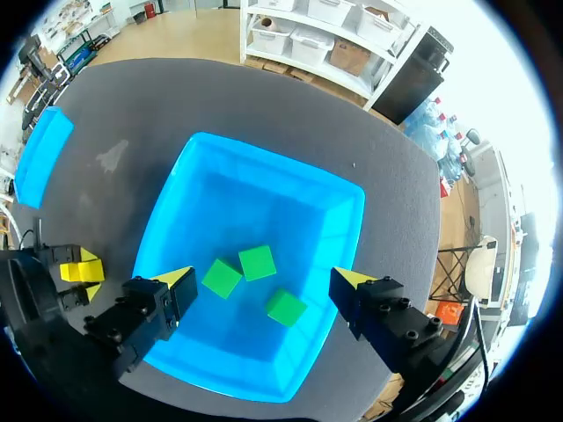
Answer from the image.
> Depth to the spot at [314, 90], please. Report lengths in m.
0.269
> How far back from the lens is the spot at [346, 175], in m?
0.236
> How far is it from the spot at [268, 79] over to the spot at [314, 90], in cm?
8.1
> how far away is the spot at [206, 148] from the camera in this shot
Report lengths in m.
0.159
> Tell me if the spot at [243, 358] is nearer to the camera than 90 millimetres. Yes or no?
no
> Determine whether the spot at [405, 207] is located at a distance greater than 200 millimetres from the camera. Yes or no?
yes
